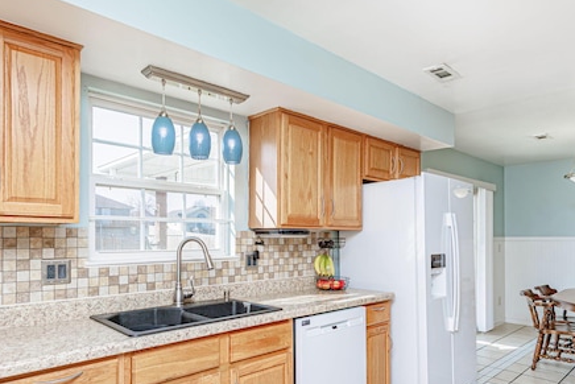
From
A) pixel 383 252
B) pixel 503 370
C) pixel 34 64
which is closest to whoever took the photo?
pixel 34 64

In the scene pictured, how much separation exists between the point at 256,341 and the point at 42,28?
5.48 ft

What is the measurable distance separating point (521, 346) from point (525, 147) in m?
2.41

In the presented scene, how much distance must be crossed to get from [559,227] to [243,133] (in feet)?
16.7

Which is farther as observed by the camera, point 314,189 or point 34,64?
point 314,189

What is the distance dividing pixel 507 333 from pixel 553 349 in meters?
1.29

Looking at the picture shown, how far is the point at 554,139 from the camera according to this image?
4.54 meters

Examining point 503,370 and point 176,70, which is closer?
point 176,70

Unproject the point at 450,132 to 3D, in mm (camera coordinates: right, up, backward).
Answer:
(1448, 516, -3580)

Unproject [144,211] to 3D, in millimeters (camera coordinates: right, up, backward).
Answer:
(-860, -125, -2409)

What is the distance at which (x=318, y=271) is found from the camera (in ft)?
10.1

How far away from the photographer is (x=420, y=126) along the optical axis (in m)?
3.22

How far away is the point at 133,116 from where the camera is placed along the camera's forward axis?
242 cm

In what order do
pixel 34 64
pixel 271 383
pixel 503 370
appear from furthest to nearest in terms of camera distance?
pixel 503 370 → pixel 271 383 → pixel 34 64

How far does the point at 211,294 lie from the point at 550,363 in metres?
3.66

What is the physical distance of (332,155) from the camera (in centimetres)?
296

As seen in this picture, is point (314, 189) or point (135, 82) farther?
point (314, 189)

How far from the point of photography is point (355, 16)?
215 centimetres

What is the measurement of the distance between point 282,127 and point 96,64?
1.11 metres

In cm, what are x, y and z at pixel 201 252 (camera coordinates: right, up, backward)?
(-56, -40, -257)

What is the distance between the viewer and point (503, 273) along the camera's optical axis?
5.97 metres

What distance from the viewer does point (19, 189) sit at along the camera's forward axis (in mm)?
1615

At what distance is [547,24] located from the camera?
2219 mm
